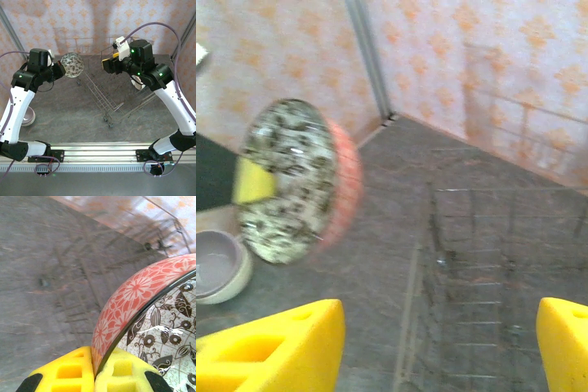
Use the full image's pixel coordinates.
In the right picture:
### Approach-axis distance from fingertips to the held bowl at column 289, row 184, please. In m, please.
I'd say 0.177 m.

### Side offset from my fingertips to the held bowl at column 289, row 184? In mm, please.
128 mm left to line up with the held bowl at column 289, row 184.

